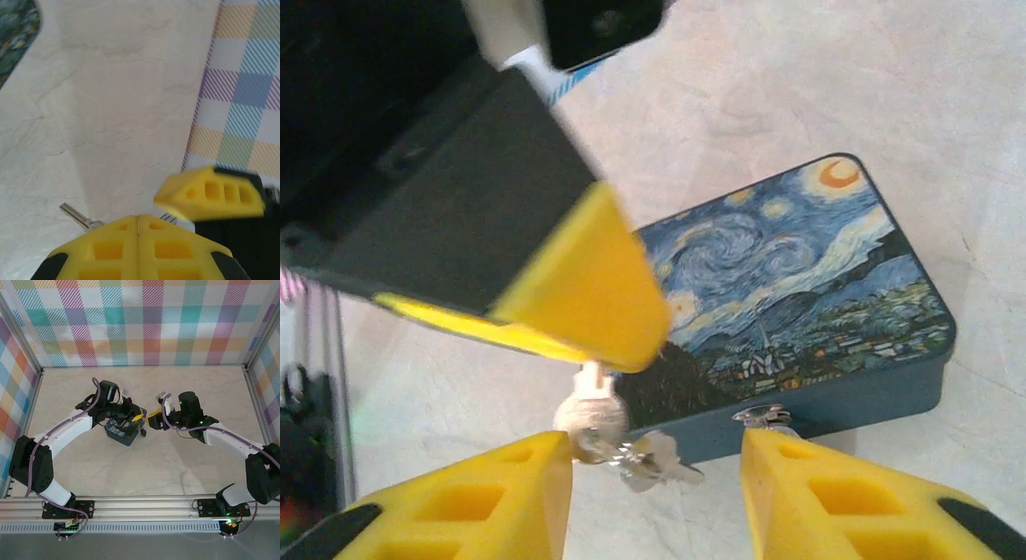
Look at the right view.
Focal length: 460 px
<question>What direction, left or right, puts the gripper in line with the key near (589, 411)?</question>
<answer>left</answer>
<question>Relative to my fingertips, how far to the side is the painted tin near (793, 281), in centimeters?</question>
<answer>right 6.8</answer>
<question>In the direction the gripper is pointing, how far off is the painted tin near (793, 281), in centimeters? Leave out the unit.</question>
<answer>13.1</answer>
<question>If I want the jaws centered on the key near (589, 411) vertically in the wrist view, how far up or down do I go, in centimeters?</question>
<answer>up 0.2</answer>
